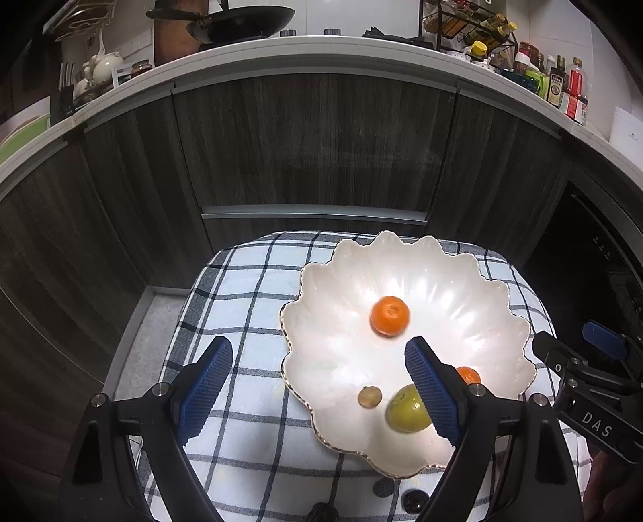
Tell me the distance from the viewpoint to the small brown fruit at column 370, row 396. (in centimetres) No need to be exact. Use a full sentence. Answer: The distance between the camera and the small brown fruit at column 370, row 396 comes out to 22 cm.
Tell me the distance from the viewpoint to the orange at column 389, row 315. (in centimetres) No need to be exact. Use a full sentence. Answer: The distance between the camera and the orange at column 389, row 315 comes out to 27 cm.
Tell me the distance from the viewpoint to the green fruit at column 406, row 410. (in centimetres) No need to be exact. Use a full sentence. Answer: The distance between the camera and the green fruit at column 406, row 410 comes out to 18 cm.
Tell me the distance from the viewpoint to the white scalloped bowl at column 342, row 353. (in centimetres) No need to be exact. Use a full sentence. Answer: The distance between the camera and the white scalloped bowl at column 342, row 353 comes out to 27 cm.
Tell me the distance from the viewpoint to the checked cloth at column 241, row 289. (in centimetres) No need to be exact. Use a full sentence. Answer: The distance between the camera and the checked cloth at column 241, row 289 comes out to 33 cm.
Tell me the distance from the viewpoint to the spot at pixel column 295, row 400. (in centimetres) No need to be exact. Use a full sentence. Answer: The distance between the camera and the spot at pixel column 295, row 400 comes out to 23 cm.
